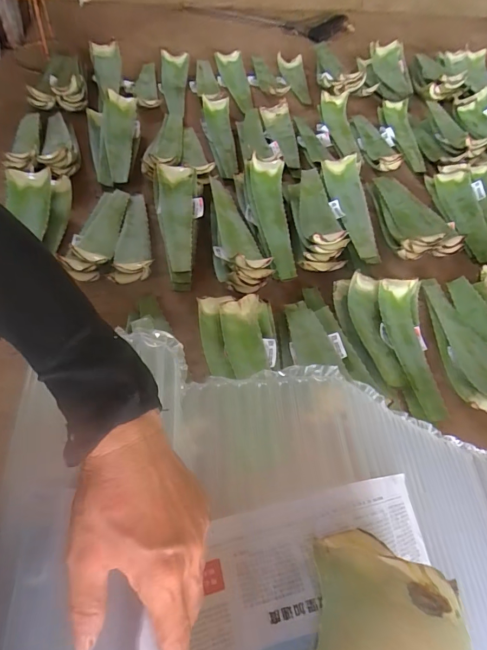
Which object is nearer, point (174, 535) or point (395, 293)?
point (174, 535)

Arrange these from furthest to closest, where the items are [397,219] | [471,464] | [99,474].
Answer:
[397,219], [471,464], [99,474]

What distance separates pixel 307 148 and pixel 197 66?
2.451 feet

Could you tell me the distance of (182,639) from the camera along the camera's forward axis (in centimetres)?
22.3

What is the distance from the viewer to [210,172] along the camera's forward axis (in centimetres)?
136.7

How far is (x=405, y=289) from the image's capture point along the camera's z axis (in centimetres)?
112.2

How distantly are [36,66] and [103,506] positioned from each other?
2078 mm

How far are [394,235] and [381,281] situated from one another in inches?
10.92

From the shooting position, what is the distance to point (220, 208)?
1.226 m

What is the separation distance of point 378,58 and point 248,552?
2.437 m

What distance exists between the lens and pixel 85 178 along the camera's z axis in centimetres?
142.6

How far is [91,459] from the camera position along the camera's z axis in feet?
0.738

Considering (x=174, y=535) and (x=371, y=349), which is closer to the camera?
(x=174, y=535)

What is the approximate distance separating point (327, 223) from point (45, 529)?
45.04 inches

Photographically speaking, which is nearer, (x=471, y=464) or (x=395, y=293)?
(x=471, y=464)

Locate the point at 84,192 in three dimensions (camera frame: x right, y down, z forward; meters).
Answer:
(-0.551, -0.456, 1.385)

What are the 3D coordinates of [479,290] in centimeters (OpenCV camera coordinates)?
(68.4, -9.9, 118.6)

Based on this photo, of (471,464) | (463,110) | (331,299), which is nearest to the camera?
(471,464)

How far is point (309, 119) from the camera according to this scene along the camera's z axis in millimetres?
1837

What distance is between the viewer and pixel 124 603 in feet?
0.843

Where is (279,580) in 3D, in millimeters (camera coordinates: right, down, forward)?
(30, 216, 326)

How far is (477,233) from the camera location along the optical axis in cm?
137.6

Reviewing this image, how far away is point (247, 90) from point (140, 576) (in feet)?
6.782
